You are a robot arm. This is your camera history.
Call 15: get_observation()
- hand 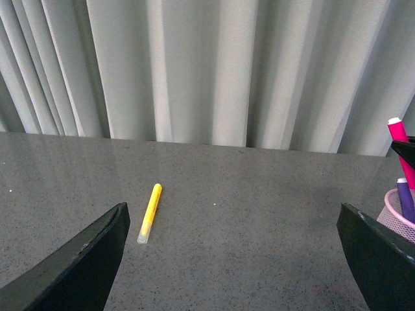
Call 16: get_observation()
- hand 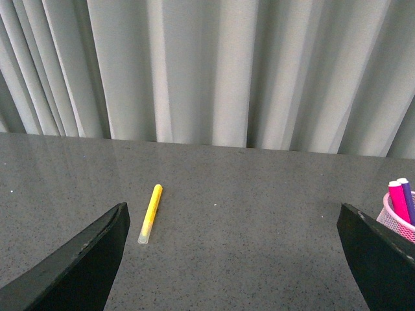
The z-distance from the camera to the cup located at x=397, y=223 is 34.1 centimetres.
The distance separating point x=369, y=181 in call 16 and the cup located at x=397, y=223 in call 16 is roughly 25.1 centimetres.
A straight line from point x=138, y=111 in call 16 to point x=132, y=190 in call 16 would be 24.3 centimetres long.
